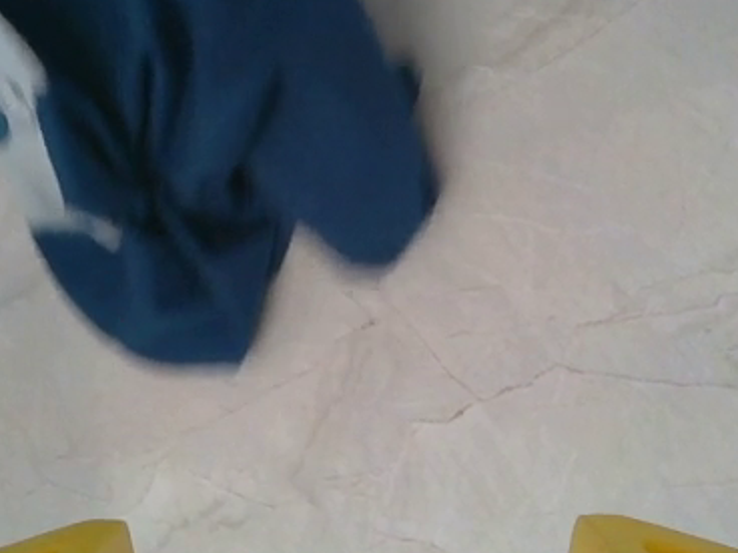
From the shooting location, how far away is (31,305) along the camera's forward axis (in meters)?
0.482

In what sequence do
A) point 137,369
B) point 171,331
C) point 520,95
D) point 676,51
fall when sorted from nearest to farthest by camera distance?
1. point 676,51
2. point 520,95
3. point 171,331
4. point 137,369

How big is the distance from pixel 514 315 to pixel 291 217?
96mm

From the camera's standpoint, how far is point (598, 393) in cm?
28.6

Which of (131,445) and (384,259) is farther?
(131,445)

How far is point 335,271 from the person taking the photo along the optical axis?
0.349 m

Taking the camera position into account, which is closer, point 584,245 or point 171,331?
point 584,245

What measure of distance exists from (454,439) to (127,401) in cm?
20.1

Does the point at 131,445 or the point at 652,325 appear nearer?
the point at 652,325

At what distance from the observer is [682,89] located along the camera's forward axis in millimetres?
268

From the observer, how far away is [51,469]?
1.548ft

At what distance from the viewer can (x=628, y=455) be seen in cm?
28.0

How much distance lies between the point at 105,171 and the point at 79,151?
0.015m

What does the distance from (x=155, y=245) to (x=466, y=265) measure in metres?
0.131

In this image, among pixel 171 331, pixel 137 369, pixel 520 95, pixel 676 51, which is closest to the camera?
pixel 676 51

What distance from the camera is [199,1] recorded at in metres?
0.260

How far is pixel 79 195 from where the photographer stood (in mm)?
295

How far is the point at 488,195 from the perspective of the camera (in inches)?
12.13

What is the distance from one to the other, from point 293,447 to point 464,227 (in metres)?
0.132

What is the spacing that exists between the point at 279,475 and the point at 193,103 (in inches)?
7.11

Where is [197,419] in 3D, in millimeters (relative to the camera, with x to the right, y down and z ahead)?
(-88, 73, 400)

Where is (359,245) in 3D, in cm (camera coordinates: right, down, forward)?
(-0.4, -1.3, 32.3)

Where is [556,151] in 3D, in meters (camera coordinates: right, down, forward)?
(0.069, -0.046, 0.293)
